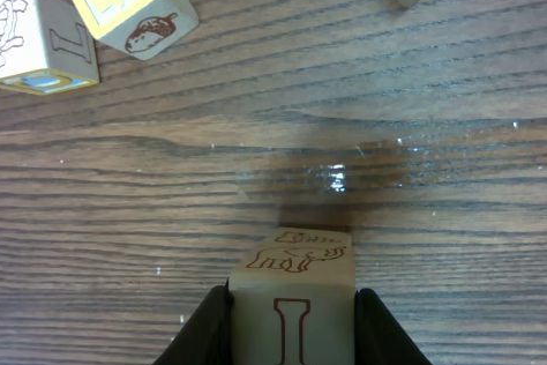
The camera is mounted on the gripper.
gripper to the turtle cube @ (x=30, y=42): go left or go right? Left
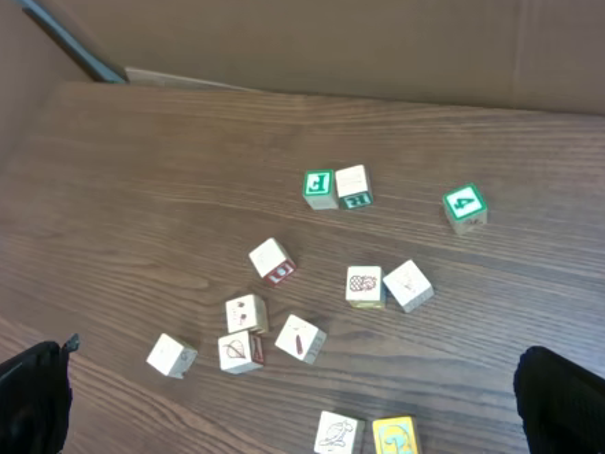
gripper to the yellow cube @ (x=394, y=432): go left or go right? Right
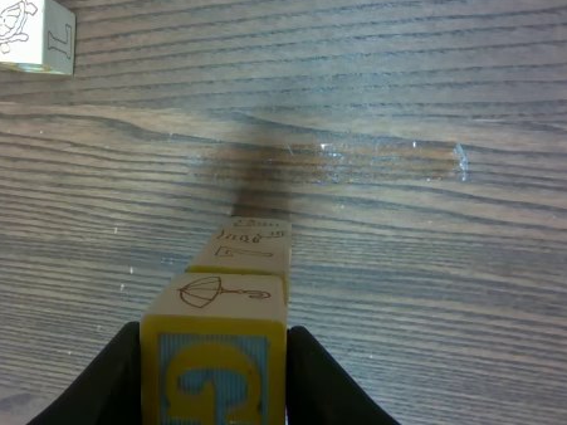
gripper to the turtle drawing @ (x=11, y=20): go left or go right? Left
